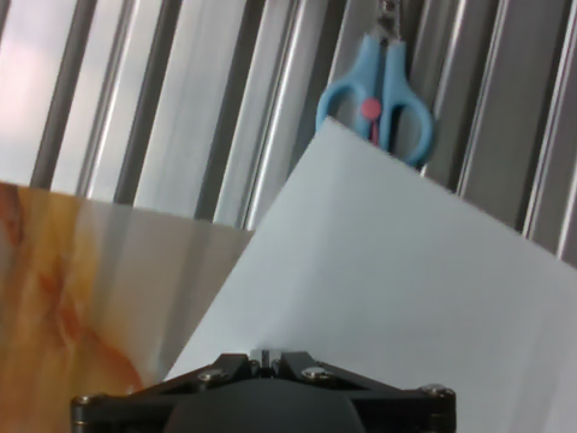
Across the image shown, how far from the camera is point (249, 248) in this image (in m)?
0.257

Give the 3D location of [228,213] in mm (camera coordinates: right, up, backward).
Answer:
(-30, 1, -269)

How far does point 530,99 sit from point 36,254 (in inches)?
10.18

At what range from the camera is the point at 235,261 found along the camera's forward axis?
0.878 ft

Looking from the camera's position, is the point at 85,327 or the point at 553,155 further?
the point at 553,155

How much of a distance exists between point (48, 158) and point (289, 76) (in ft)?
0.409

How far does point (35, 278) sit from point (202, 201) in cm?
8.7

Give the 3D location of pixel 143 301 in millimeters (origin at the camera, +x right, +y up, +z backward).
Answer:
(-70, -41, -263)

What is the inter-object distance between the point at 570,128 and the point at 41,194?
268 mm

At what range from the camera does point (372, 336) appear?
26.0 cm

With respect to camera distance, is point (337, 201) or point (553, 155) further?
point (553, 155)

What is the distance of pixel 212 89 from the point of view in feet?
0.885

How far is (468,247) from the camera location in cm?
26.2

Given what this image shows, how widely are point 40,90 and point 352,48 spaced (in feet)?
0.511

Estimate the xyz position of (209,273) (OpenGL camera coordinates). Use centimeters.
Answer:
(-3.9, -2.8, -26.6)

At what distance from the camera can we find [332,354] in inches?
10.19

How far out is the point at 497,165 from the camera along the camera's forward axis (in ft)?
0.923

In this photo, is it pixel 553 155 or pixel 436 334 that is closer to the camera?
pixel 436 334

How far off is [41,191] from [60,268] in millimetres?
38

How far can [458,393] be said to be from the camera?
26.3cm

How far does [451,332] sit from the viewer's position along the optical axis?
26.1 cm
